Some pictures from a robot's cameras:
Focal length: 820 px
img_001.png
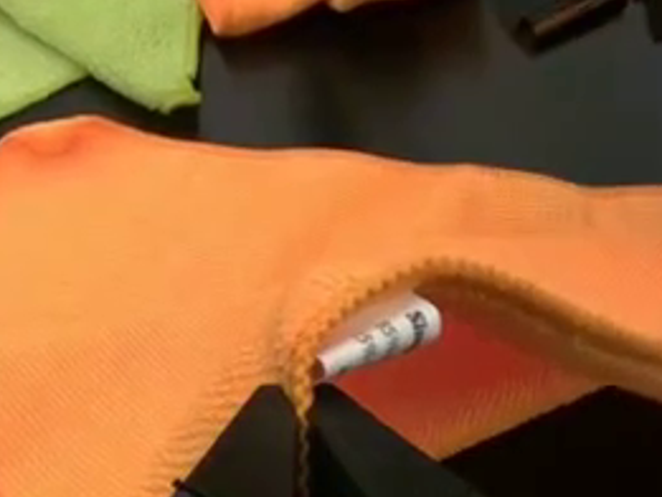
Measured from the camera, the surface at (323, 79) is 37 centimeters away.
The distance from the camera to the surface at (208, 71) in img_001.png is 38 centimeters.
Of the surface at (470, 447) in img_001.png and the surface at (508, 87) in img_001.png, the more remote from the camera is the surface at (508, 87) in img_001.png.
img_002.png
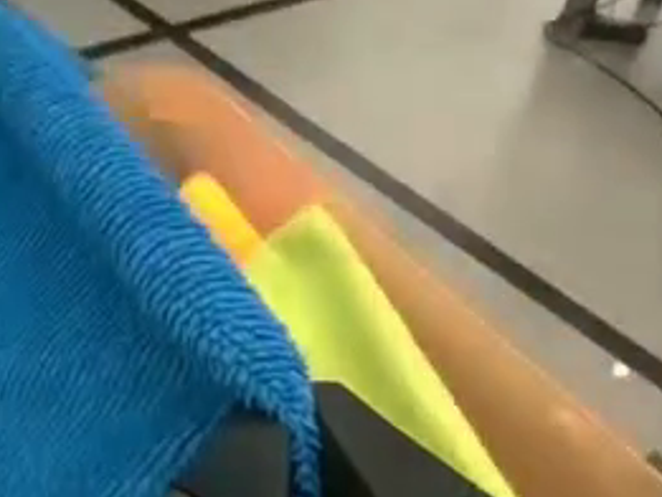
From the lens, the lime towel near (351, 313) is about 25 centimeters away.
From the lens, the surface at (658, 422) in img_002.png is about 157 centimeters away.
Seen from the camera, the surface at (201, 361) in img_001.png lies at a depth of 24 centimeters.
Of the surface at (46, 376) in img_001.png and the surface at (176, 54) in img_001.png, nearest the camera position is the surface at (46, 376) in img_001.png.
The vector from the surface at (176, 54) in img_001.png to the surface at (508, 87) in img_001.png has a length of 15 centimeters.
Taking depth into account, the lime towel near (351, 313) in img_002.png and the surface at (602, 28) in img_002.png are 269 centimeters apart.
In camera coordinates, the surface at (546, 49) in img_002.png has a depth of 258 centimeters.
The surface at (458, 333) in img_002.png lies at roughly 24 centimeters from the camera.
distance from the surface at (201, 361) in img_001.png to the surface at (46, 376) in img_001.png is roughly 5 centimeters
